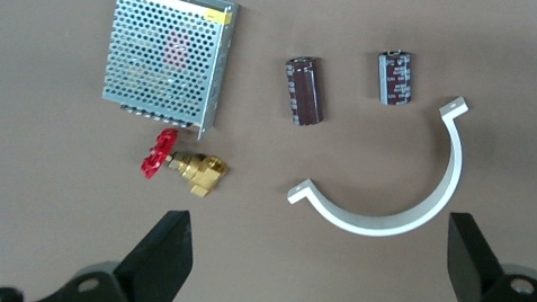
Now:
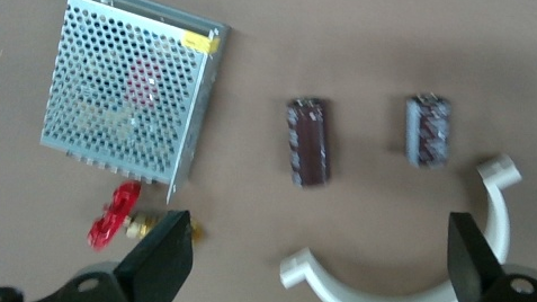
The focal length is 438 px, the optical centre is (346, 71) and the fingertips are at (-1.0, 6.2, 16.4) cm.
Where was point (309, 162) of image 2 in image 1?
[304, 106]
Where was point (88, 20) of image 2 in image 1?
[134, 4]
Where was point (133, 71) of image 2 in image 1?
[169, 40]
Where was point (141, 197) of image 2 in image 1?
[178, 140]
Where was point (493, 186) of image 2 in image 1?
[449, 120]
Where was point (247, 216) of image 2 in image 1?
[260, 154]
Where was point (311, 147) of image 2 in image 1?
[305, 94]
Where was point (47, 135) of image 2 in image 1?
[107, 92]
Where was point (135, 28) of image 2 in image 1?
[169, 8]
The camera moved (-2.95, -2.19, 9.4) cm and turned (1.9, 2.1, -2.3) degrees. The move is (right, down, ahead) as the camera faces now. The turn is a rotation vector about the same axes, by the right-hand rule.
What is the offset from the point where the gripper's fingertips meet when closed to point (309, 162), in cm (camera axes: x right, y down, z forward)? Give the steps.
In image 1: (304, 106)
Lens distortion: small
With the camera's turn undone = (304, 106) rotated by (-1.9, -2.1, 2.3) degrees = (286, 119)
Shift in y = 119 − 162 = -43 px
Pixels from centre = 119 − 71 = 48 px
Depth = (focal length × move down − pixels from centre × move ahead) ÷ shift = (438 × (-2.19) − 48 × 9.4) ÷ (-43) = (-959.22 − 451.2) ÷ (-43) = -1410.42 ÷ (-43) = 32.8 cm
Right of the camera = (x − centre x) × depth ÷ focal length = (309 − 346) × 32.8 ÷ 438 = -2.8 cm
Down from the camera = (y − centre y) × depth ÷ focal length = (162 − 71) × 32.8 ÷ 438 = 6.8 cm
From the fingertips = (right, down, depth) − fingertips = (-2.8, 6.8, 32.8) − (-1.0, 6.2, 16.4) = (-1.8, 0.6, 16.4) cm
Between the fingers? no
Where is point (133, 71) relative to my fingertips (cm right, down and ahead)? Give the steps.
In image 1: (169, 40)
Lens distortion: small
With the camera's turn undone = (169, 40) rotated by (-1.9, -2.1, 2.3) degrees = (152, 47)
Shift in y = 47 − 71 = -24 px
Pixels from centre = 47 − 71 = -24 px
Depth = (focal length × move down − pixels from centre × move ahead) ÷ shift = (438 × (-2.19) − (-24) × 9.4) ÷ (-24) = (-959.22 − (-225.6)) ÷ (-24) = -733.62 ÷ (-24) = 30.6 cm
Right of the camera ≈ -15.0 cm
Down from the camera ≈ 0.0 cm
From the fingertips = (right, down, depth) − fingertips = (-15.0, 0.0, 30.6) − (-1.0, 6.2, 16.4) = (-14.0, -6.2, 14.2) cm
Between the fingers? no
